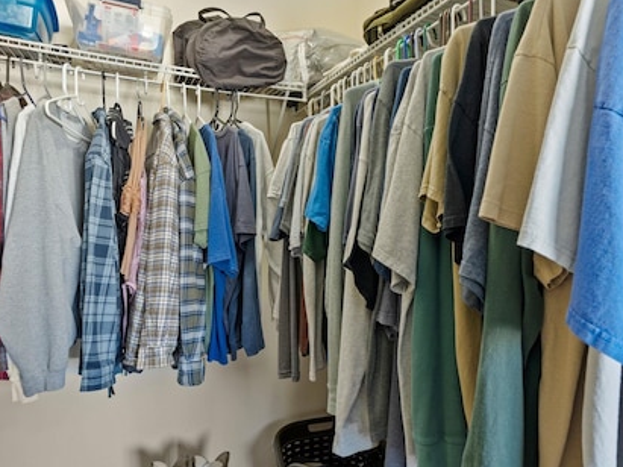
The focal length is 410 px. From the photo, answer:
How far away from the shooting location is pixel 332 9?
2.13 m

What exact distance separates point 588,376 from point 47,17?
1.79 m

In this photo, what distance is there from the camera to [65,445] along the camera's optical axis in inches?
72.2

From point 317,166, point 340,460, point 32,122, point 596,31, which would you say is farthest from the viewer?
point 340,460

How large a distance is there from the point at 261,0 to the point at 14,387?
1.79 metres

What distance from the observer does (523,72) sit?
47 centimetres

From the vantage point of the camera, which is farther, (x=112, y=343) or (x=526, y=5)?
(x=112, y=343)

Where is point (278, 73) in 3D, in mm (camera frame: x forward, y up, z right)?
(1687, 654, -124)

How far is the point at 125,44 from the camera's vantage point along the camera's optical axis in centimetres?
155

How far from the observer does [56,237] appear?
129 cm

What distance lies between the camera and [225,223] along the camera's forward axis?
55.7 inches

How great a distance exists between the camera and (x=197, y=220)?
56.0 inches

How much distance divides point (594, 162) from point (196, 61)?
1.56m

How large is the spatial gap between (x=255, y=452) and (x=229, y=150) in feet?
4.62

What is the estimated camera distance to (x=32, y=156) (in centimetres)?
128

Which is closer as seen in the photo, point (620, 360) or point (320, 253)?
point (620, 360)

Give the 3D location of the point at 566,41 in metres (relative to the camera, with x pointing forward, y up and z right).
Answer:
(0.46, 0.24, 0.32)

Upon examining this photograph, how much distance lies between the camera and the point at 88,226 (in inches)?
51.6

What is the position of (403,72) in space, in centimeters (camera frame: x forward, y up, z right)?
(77, 32, 18)

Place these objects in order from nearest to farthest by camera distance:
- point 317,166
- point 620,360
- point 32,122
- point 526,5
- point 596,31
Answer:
point 620,360 → point 596,31 → point 526,5 → point 317,166 → point 32,122

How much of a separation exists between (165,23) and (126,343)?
45.0 inches

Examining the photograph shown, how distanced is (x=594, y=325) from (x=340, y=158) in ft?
2.21

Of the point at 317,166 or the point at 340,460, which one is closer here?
the point at 317,166
